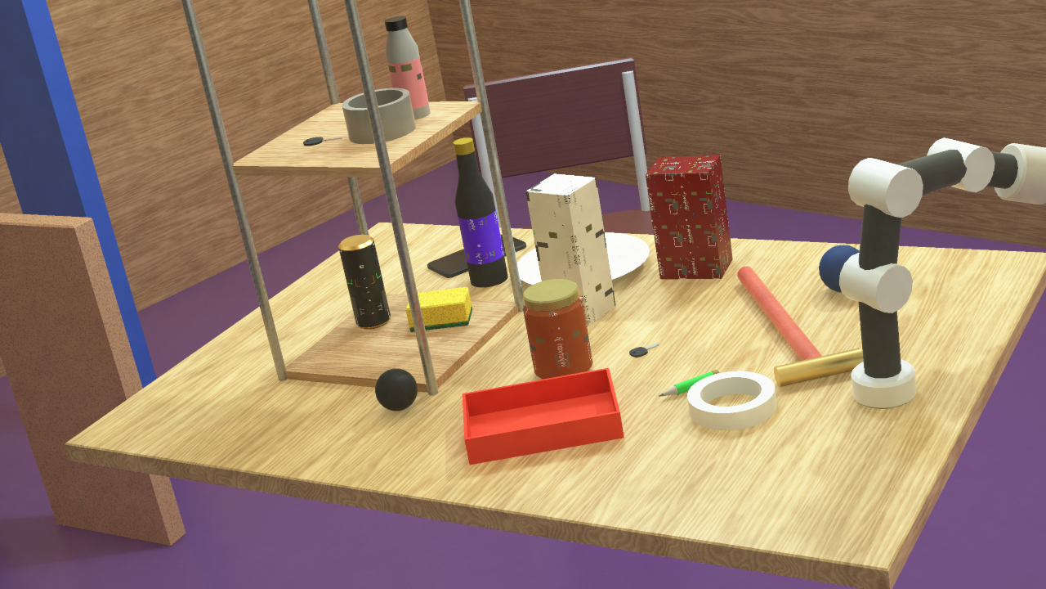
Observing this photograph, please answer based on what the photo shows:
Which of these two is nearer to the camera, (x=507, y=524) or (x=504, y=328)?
(x=507, y=524)

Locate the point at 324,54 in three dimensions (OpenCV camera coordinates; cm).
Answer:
(-29.0, -35.1, 224.2)

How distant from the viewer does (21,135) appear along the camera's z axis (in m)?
3.944

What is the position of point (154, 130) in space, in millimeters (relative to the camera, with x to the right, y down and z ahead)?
(-1204, -535, 4997)

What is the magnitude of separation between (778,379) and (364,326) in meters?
0.659

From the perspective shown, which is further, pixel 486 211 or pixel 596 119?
pixel 596 119

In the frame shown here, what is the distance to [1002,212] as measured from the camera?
4.397m

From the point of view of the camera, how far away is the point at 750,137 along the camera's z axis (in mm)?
4931

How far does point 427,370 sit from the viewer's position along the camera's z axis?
2.058 m

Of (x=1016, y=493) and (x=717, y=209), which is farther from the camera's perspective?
(x=1016, y=493)

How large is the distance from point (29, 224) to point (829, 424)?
2.154 meters

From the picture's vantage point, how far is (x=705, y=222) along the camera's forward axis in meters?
2.234

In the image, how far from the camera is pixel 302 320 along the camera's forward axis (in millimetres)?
2388

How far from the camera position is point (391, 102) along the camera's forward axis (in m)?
2.048

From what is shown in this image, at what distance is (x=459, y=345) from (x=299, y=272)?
3057 mm

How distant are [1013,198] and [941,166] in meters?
0.156

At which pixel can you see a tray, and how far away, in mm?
(541, 416), 1959 mm

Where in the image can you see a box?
[690,217]

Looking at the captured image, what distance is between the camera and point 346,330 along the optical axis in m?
2.291
